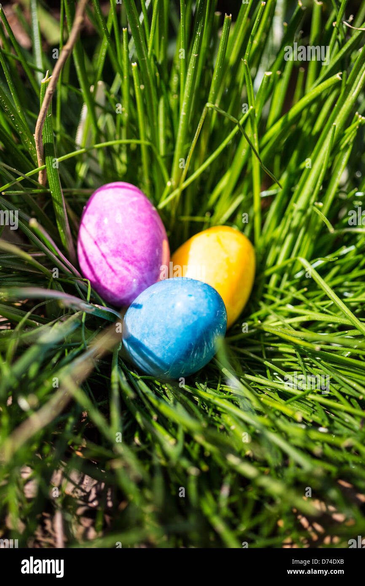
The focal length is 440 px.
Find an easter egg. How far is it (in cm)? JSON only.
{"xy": [121, 243], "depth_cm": 19.1}
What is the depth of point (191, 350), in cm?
17.5
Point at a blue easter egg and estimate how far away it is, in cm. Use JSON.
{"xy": [174, 327], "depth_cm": 17.4}
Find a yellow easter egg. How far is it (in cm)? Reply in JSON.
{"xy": [219, 265], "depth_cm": 20.3}
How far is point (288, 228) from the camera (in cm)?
22.7
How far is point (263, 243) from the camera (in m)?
0.234
